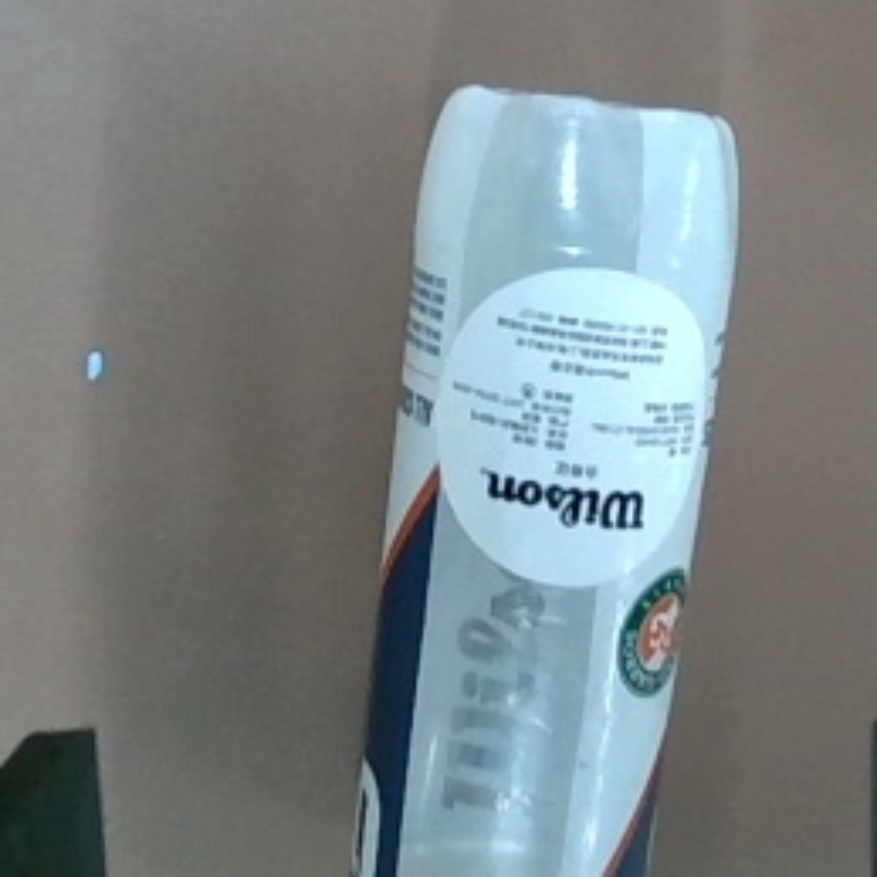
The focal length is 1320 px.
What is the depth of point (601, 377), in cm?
27.9
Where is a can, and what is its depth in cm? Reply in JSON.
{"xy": [577, 221], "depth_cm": 27.7}
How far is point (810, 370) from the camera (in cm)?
37.0
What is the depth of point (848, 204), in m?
0.364
